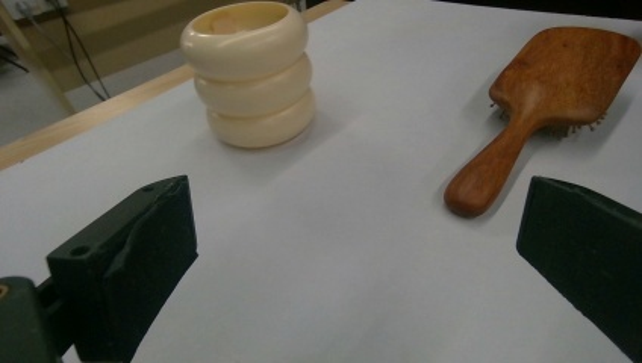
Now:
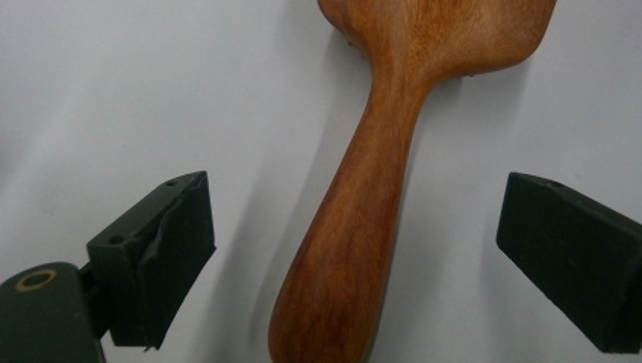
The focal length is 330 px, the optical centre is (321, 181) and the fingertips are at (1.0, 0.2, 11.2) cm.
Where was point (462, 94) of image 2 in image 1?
[560, 146]
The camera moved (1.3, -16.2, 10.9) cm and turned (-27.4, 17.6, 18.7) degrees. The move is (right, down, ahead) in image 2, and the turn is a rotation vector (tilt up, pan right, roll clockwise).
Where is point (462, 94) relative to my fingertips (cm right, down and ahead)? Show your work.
Same point in image 1: (560, 146)
Lens distortion: small
Corrected for the turn = (560, 146) rotated by (27.4, -17.6, -18.7) degrees = (415, -83)
Disparity in y = -83 - 94 = -177 px
Pixels from centre = -83 - 181 = -264 px
Depth = (focal length · move down - pixels from centre · move ahead) / disparity = (330 · (-16.2) - (-264) · 10.9) / (-177) = (-5346 - (-2877.6)) / (-177) = -2468.4 / (-177) = 13.9 cm
Right of the camera = (x - centre x) · depth / focal length = (462 - 321) · 13.9 / 330 = 5.9 cm
Down from the camera = (y - centre y) · depth / focal length = (94 - 181) · 13.9 / 330 = -3.7 cm
Offset = (right, down, depth) - fingertips = (5.9, -3.7, 13.9) - (1.0, 0.2, 11.2) = (4.9, -3.9, 2.7) cm
Between the fingers? no
